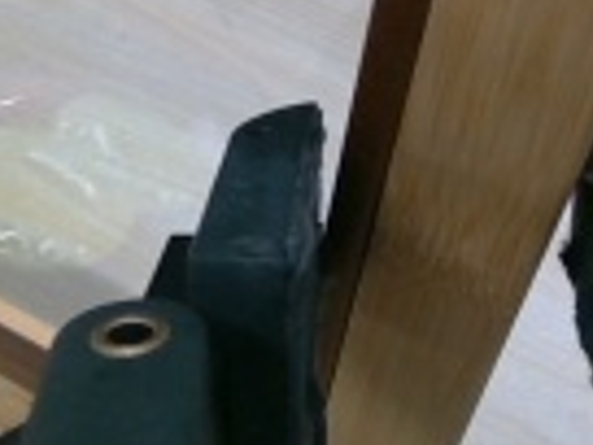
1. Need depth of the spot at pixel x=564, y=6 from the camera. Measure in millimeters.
73mm
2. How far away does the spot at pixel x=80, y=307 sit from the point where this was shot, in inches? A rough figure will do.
11in
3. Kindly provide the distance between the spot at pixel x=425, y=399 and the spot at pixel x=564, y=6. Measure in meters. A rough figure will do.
0.05m
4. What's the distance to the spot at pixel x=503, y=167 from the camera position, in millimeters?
83mm
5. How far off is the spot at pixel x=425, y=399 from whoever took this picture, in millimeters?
104mm
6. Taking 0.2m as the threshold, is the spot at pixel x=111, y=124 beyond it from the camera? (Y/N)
Y
